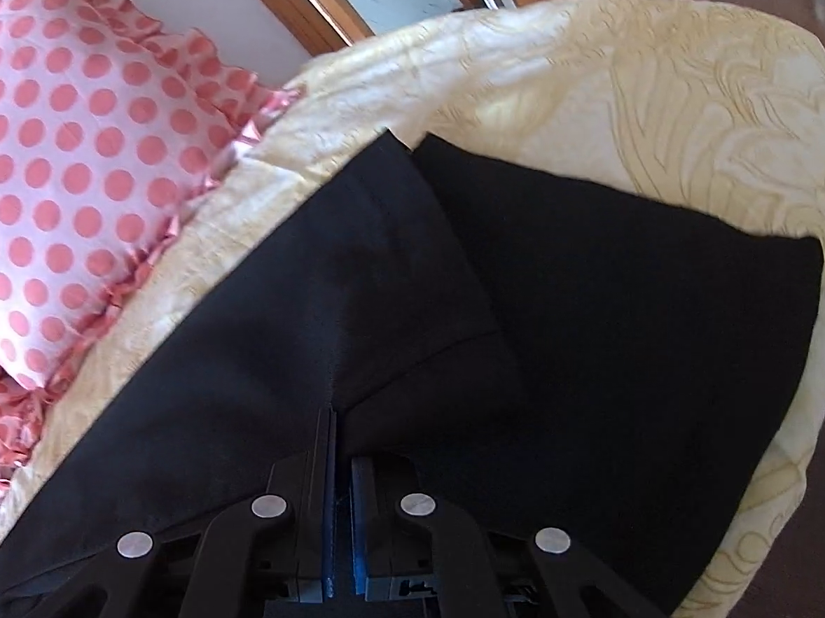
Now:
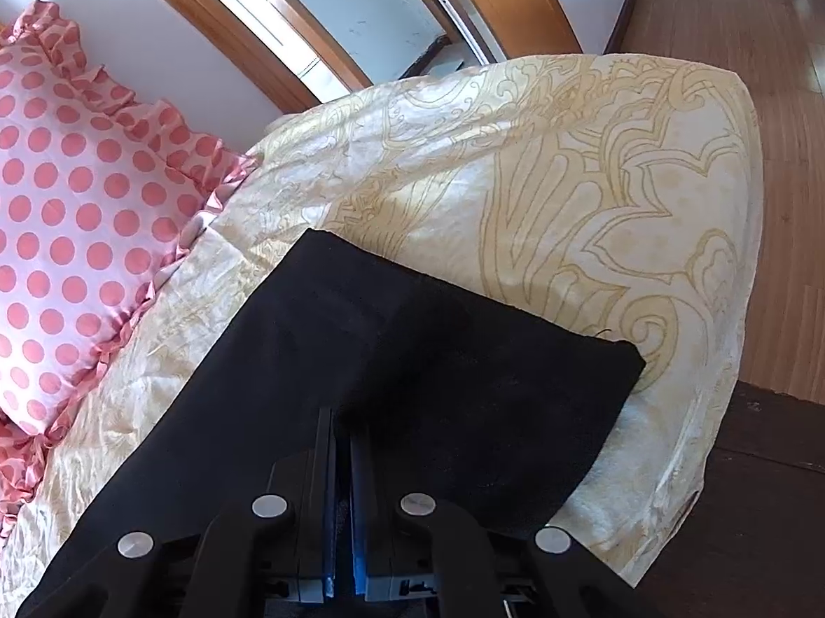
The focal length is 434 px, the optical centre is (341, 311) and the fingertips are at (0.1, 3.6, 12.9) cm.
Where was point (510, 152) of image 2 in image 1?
[626, 71]
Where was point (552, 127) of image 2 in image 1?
[660, 55]
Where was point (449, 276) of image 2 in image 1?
[592, 175]
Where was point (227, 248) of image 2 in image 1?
[274, 172]
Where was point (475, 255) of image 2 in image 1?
[616, 158]
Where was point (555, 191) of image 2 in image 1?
[683, 108]
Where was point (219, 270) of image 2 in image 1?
[266, 194]
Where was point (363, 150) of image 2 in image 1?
[440, 71]
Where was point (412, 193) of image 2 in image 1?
[519, 104]
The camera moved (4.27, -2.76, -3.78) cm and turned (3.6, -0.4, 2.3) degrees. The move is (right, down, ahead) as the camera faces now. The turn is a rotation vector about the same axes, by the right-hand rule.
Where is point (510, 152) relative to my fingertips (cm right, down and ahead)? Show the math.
Match in image 1: (626, 71)
Lens distortion: too large to triangulate
Depth by eye ≈ 18.1 cm
Right of the camera ≈ 7.9 cm
Down from the camera ≈ -7.4 cm
From the fingertips = (right, down, depth) - fingertips = (7.9, -7.4, 18.1) - (0.1, 3.6, 12.9) = (7.8, -11.0, 5.2) cm
Between the fingers? no
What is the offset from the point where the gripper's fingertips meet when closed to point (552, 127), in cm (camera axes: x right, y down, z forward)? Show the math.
Match in image 1: (660, 55)
Lens distortion: too large to triangulate
Depth by eye ≈ 17.2 cm
Right of the camera ≈ 9.8 cm
Down from the camera ≈ -8.6 cm
From the fingertips = (right, down, depth) - fingertips = (9.8, -8.6, 17.2) - (0.1, 3.6, 12.9) = (9.7, -12.2, 4.3) cm
Between the fingers? no
